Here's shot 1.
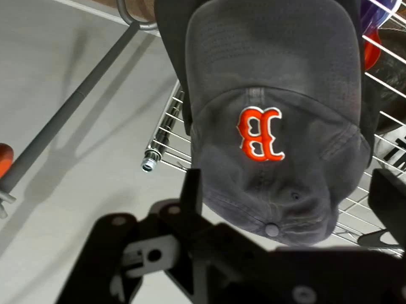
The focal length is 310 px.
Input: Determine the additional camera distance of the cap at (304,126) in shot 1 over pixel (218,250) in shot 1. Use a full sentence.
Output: Compared with pixel (218,250) in shot 1, the cap at (304,126) in shot 1 is farther from the lens by 18.0 centimetres.
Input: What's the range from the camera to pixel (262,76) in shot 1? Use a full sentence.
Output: In camera coordinates, pixel (262,76) in shot 1 has a depth of 26.0 centimetres.
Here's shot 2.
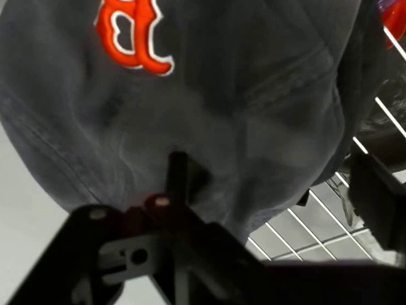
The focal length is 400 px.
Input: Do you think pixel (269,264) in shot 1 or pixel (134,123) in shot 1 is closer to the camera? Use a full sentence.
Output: The nearer to the camera, of pixel (269,264) in shot 1 and pixel (134,123) in shot 1, is pixel (269,264) in shot 1.
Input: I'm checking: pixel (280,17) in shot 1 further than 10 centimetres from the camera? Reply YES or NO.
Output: YES
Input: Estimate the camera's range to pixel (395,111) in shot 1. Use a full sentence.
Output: Pixel (395,111) in shot 1 has a depth from the camera of 65.9 centimetres.
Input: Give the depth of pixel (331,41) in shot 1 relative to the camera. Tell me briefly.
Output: Pixel (331,41) in shot 1 is at a depth of 24.5 centimetres.
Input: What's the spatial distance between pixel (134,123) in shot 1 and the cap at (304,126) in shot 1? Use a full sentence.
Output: The Euclidean distance from pixel (134,123) in shot 1 to the cap at (304,126) in shot 1 measures 73.6 centimetres.
